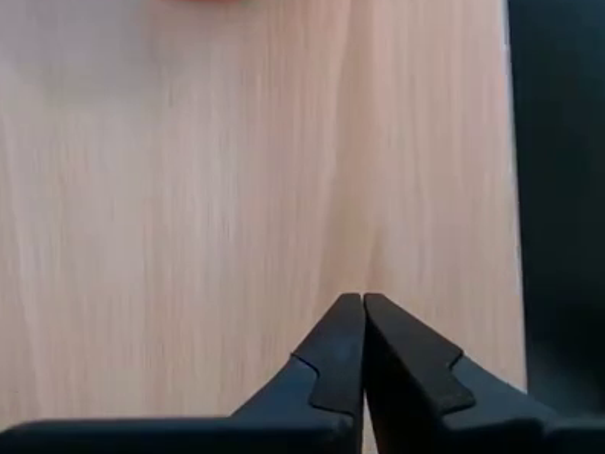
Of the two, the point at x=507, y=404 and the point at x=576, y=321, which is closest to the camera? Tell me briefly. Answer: The point at x=507, y=404 is closest.
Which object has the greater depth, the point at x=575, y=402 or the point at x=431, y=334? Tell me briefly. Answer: The point at x=575, y=402 is farther.
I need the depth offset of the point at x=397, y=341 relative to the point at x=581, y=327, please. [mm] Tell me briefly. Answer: Close to -236 mm.
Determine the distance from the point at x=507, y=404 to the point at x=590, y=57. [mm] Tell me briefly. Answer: Around 335 mm.
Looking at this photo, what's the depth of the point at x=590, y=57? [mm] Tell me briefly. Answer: Depth: 319 mm.
